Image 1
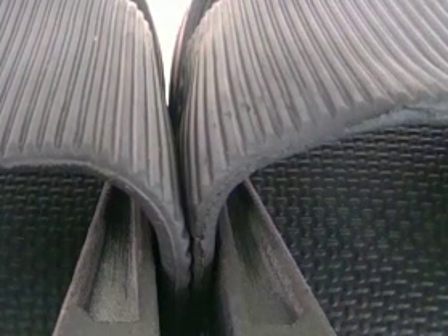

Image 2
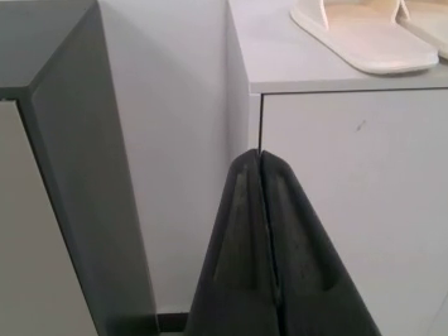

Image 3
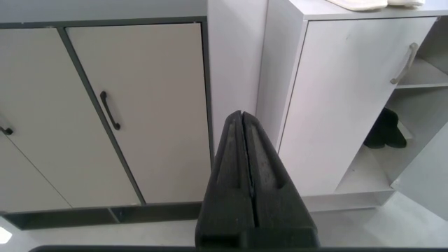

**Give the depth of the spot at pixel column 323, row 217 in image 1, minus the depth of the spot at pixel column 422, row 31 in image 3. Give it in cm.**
-30.6 cm

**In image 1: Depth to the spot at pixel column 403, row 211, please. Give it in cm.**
11.9 cm

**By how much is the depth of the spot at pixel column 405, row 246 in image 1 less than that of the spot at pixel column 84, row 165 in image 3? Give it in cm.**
47.4 cm

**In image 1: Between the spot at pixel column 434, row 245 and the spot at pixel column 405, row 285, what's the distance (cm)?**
1.2 cm

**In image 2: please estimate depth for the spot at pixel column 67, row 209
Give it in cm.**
40.6 cm

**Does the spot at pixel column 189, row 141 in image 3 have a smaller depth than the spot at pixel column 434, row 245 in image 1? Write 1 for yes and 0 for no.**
0

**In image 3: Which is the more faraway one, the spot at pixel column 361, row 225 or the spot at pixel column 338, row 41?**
the spot at pixel column 361, row 225

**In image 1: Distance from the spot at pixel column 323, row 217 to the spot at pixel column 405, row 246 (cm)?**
1.7 cm

